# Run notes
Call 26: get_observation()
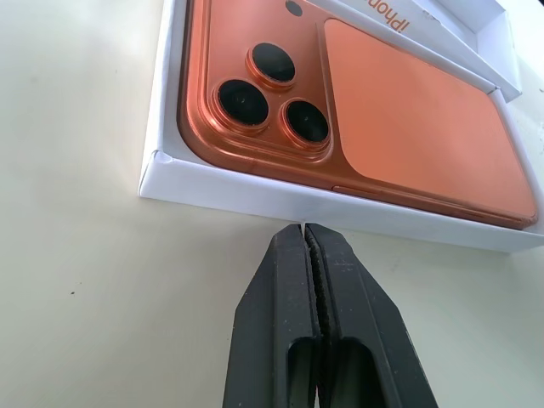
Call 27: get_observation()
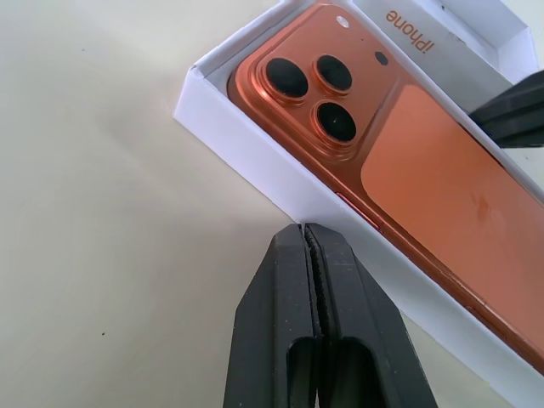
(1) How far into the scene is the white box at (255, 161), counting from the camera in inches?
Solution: Roughly 3.7 in.
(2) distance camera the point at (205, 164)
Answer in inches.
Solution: Roughly 4.1 in.
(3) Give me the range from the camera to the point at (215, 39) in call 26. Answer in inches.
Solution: Roughly 3.8 in.
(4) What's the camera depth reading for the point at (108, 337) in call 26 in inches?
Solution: Roughly 3.0 in.
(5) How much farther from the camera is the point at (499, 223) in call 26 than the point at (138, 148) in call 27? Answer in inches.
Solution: 1.5 in.
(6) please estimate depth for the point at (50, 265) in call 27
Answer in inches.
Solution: Roughly 3.0 in.
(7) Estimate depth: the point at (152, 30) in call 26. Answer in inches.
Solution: Roughly 4.6 in.
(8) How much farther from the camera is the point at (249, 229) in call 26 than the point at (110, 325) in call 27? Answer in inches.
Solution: 1.0 in.
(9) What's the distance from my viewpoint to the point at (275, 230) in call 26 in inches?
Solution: Roughly 4.1 in.
